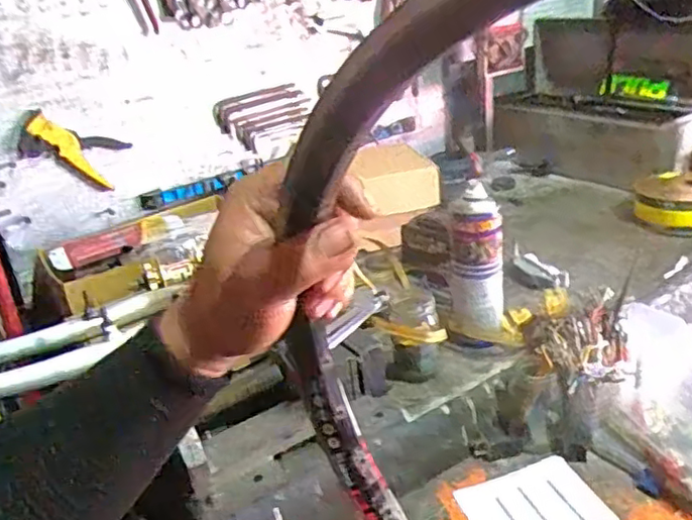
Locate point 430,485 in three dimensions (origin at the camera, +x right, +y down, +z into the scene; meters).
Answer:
(0.099, 0.265, 0.763)

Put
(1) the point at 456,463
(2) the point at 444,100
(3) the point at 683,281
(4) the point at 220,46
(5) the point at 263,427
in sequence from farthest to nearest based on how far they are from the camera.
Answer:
(2) the point at 444,100 → (4) the point at 220,46 → (3) the point at 683,281 → (1) the point at 456,463 → (5) the point at 263,427

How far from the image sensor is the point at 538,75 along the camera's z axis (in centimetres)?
166.0

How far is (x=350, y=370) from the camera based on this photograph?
72.3 cm

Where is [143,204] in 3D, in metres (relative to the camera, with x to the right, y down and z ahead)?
(-0.365, -0.100, 1.177)

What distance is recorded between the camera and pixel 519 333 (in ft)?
2.82

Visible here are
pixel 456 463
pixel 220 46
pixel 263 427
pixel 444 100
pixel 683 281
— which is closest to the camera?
pixel 263 427

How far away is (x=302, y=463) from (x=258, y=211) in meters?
0.43

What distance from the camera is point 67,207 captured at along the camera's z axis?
42.88 inches

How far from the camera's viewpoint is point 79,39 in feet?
3.43

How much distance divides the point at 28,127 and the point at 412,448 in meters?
0.78

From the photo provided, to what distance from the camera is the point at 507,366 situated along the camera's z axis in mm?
830

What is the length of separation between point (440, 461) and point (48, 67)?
33.15 inches

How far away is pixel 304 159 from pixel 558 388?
1.811 feet

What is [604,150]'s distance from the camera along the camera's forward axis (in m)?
1.40

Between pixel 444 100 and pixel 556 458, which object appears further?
pixel 444 100

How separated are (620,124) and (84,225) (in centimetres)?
108.9

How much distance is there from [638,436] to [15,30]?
103.5 cm

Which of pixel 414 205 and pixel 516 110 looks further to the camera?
pixel 516 110

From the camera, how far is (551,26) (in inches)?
61.97

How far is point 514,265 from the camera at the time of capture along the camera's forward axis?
1043 millimetres

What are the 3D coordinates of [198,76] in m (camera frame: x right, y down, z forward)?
(-0.268, -0.334, 1.182)
